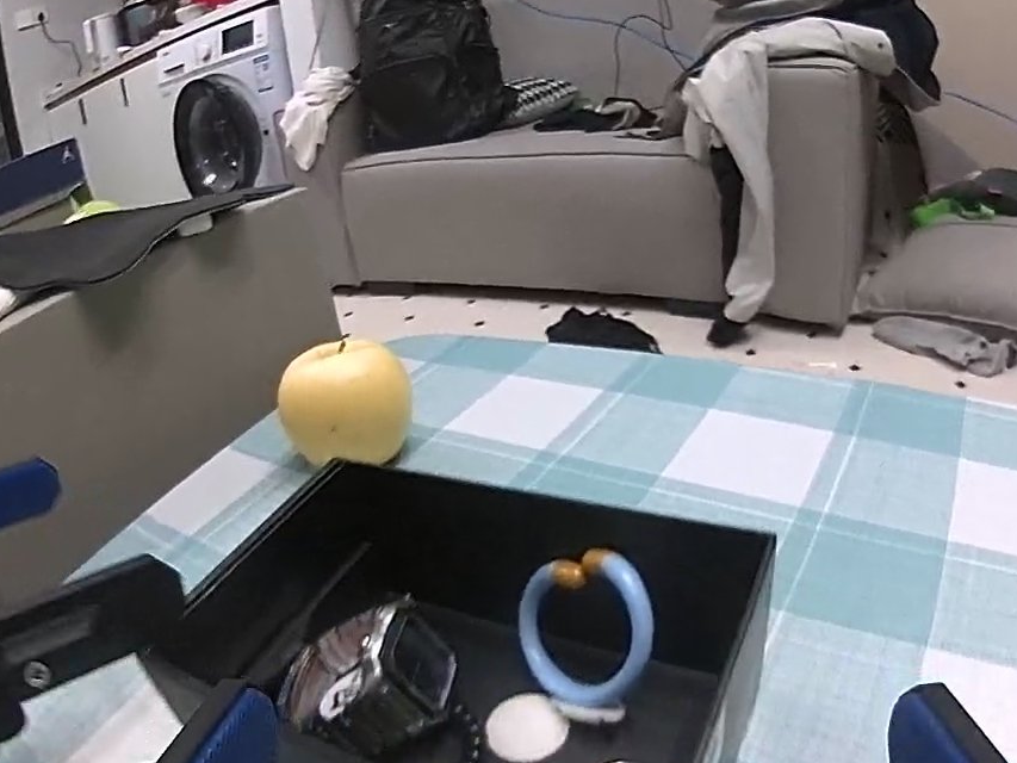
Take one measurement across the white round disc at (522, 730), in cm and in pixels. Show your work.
Real size ≈ 2.8 cm
Edge pixels: (492, 751), (557, 708)
Size in the image = √((557 - 492)² + (751 - 708)²) = 78 px
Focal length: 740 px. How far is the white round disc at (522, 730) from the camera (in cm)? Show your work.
Distance from the camera = focal length × real size / size in the image = 740 × 2.8 / 78 = 26.6 cm
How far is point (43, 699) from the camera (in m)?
0.266
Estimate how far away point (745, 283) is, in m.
1.256
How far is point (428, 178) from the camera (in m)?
1.471
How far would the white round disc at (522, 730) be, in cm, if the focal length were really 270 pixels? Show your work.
Distance from the camera = focal length × real size / size in the image = 270 × 2.8 / 78 = 9.7 cm
